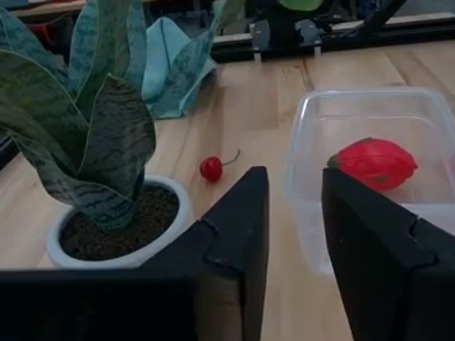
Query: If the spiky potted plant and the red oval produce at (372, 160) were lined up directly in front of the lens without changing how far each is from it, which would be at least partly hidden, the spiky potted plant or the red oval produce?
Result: The red oval produce.
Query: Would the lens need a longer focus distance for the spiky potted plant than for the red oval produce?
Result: No.
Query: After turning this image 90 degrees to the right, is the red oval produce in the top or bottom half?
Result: Bottom.
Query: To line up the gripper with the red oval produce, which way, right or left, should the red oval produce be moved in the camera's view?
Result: Left.
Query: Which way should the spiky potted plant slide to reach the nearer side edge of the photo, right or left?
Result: Left.
